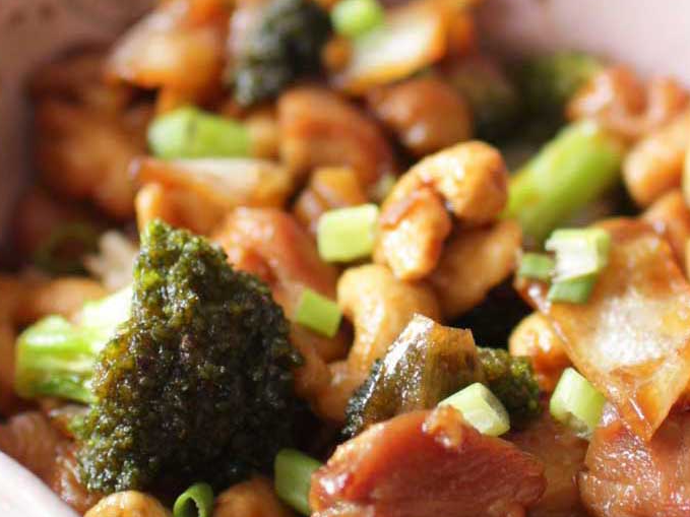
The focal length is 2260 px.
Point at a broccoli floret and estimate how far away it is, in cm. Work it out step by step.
Position in the image: (189, 375)
Endpoints: (157, 489), (221, 250)
Apparent size = sqrt((221 - 157)^2 + (489 - 250)^2) = 247 px
True size: about 3.0 cm
Distance = focal length * true size / apparent size = 2260 * 3.0 / 247 = 27.4 cm
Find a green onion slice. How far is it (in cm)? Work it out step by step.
Position in the image: (196, 135)
Endpoints: (147, 133), (248, 138)
Apparent size = sqrt((248 - 147)^2 + (138 - 133)^2) = 101 px
True size: about 1.4 cm
Distance = focal length * true size / apparent size = 2260 * 1.4 / 101 = 31.3 cm
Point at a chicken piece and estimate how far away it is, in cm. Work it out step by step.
Position in the image: (425, 509)
Endpoints: (313, 509), (540, 497)
Apparent size = sqrt((540 - 313)^2 + (509 - 497)^2) = 227 px
True size: about 2.6 cm
Distance = focal length * true size / apparent size = 2260 * 2.6 / 227 = 25.9 cm
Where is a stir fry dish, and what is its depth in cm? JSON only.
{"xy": [409, 305], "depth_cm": 28.4}
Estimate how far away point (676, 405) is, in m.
0.270
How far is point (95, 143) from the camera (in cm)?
32.3
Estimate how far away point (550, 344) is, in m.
0.283
